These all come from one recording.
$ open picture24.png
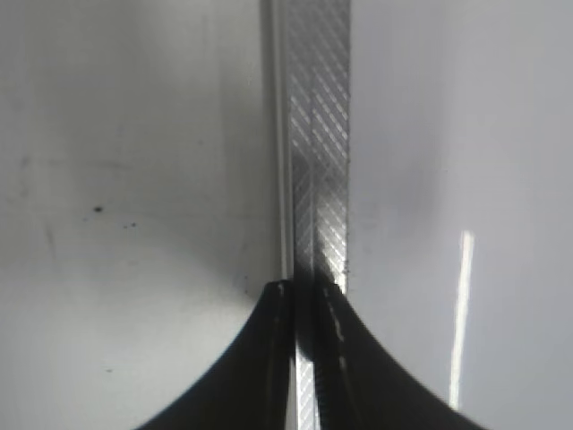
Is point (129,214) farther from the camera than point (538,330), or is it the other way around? Point (538,330)
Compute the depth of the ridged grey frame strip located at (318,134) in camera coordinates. Approx. 103 mm
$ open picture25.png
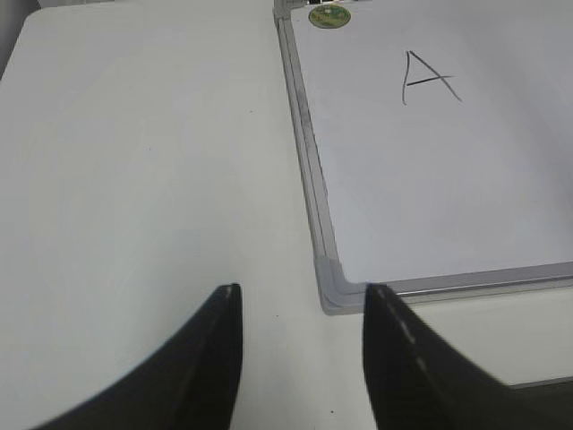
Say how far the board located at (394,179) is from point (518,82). Approx. 206 mm
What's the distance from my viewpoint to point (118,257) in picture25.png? Approx. 391 mm
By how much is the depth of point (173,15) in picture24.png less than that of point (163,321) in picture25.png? 258 mm
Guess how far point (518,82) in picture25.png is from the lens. Approx. 499 mm
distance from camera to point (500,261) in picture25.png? Approx. 369 mm
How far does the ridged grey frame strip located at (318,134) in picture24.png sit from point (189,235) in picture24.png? Approx. 42 mm
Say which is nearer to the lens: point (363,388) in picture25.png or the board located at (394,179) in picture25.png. Point (363,388) in picture25.png
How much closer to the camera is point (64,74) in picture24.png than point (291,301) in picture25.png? 265 mm
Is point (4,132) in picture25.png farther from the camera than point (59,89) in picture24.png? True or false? True
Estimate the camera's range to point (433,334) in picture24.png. Approx. 141 mm
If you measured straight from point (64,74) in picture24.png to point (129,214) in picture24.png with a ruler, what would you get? Approx. 34 mm
